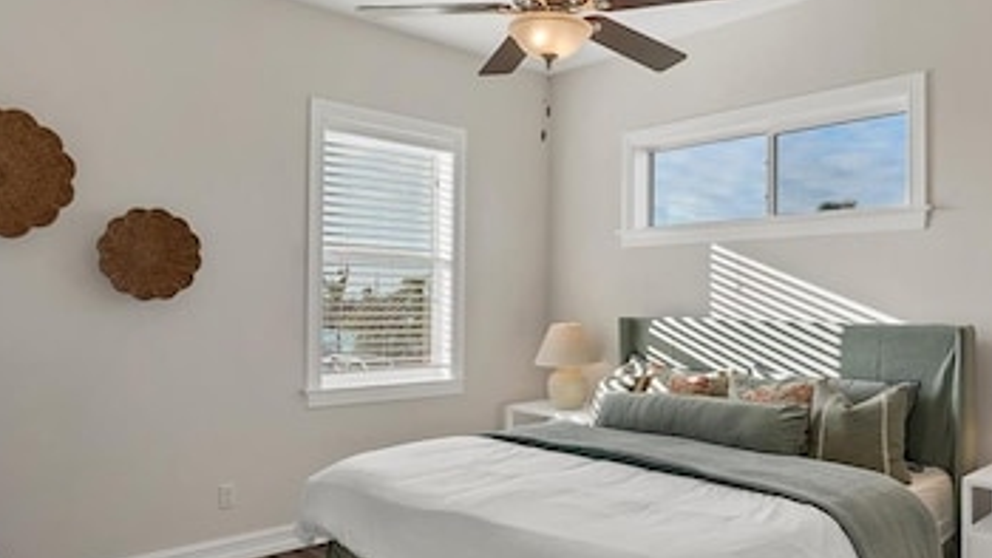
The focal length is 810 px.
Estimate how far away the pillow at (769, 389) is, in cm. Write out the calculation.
Opposite edges: (731, 386), (816, 393)
Physical size ≈ 38.3 cm
Size in pixels = √((816 − 731)² + (393 − 386)²) = 85 px
Depth = focal length × physical size ÷ size in pixels = 810 × 38.3 ÷ 85 = 365.0 cm
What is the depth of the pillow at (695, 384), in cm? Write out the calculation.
Opposite edges: (651, 380), (731, 385)
Physical size ≈ 38.1 cm
Size in pixels = √((731 − 651)² + (385 − 380)²) = 80 px
Depth = focal length × physical size ÷ size in pixels = 810 × 38.1 ÷ 80 = 385.8 cm
